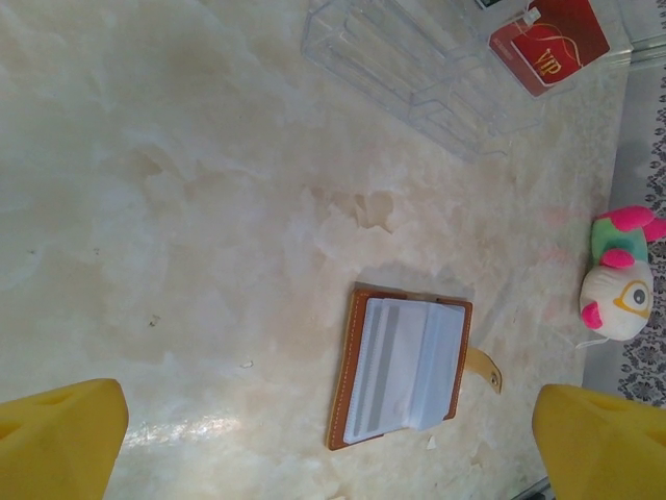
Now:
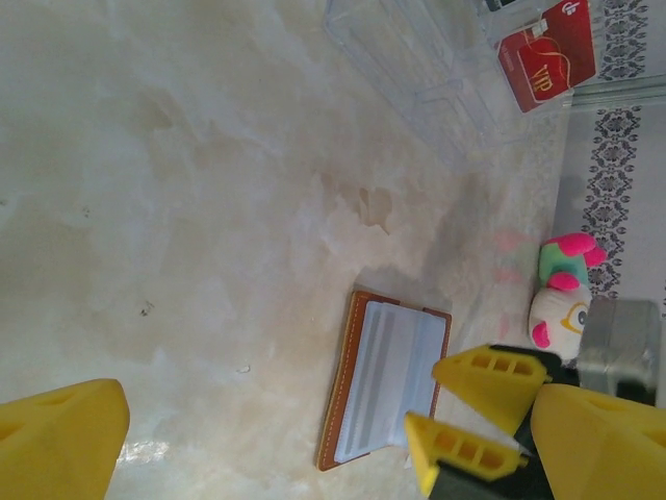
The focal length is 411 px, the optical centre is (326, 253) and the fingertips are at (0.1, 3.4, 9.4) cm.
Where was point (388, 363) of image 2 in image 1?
[395, 354]
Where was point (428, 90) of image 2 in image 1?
[425, 89]
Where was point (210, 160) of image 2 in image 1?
[199, 194]
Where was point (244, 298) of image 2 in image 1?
[241, 305]
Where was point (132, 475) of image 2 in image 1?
[153, 451]
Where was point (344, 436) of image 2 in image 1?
[352, 420]
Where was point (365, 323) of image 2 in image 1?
[367, 319]
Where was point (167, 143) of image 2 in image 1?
[159, 186]
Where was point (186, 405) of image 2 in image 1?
[196, 396]
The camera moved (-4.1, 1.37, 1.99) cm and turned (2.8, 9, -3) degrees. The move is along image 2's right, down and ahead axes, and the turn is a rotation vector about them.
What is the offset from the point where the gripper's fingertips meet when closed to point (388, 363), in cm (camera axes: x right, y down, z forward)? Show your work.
Same point in image 1: (395, 354)
Lens distortion: small
With the camera's turn undone = (395, 354) rotated by (-2.8, -9, 3) degrees = (324, 376)
Parallax in x = 324 - 388 = -64 px
Pixels from centre = 324 - 326 = -2 px
Depth = (focal length * move right - pixels from centre * move ahead) / parallax = (411 * (-4.1) - (-2) * 1.99) / (-64) = (-1685.1 - (-3.98)) / (-64) = -1681.12 / (-64) = 26.3 cm
Right of the camera = (x - centre x) * depth / focal length = (388 - 326) * 26.3 / 411 = 4.0 cm
Down from the camera = (y - centre y) * depth / focal length = (363 - 253) * 26.3 / 411 = 7.0 cm
From the fingertips = (right, down, depth) - fingertips = (4.0, 7.0, 26.3) - (0.1, 3.4, 9.4) = (3.9, 3.6, 16.9) cm
Between the fingers? no
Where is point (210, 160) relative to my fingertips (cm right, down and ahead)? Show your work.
Same point in image 1: (199, 194)
Lens distortion: small
With the camera's turn undone = (199, 194) rotated by (-2.8, -9, 3) degrees = (128, 203)
Parallax in x = 128 - 210 = -82 px
Pixels from centre = 128 - 326 = -198 px
Depth = (focal length * move right - pixels from centre * move ahead) / parallax = (411 * (-4.1) - (-198) * 1.99) / (-82) = (-1685.1 - (-394.02)) / (-82) = -1291.08 / (-82) = 15.7 cm
Right of the camera = (x - centre x) * depth / focal length = (210 - 326) * 15.7 / 411 = -4.4 cm
Down from the camera = (y - centre y) * depth / focal length = (160 - 253) * 15.7 / 411 = -3.6 cm
From the fingertips = (right, down, depth) - fingertips = (-4.4, -3.6, 15.7) - (0.1, 3.4, 9.4) = (-4.5, -7.0, 6.3) cm
Between the fingers? no
